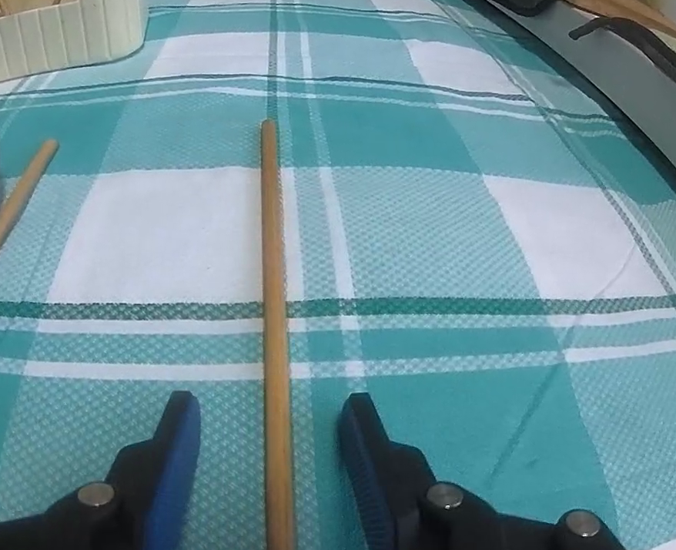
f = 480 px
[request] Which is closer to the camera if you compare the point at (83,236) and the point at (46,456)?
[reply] the point at (46,456)
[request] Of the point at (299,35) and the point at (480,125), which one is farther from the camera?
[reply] the point at (299,35)
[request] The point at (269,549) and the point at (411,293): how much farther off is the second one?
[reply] about 62 millimetres
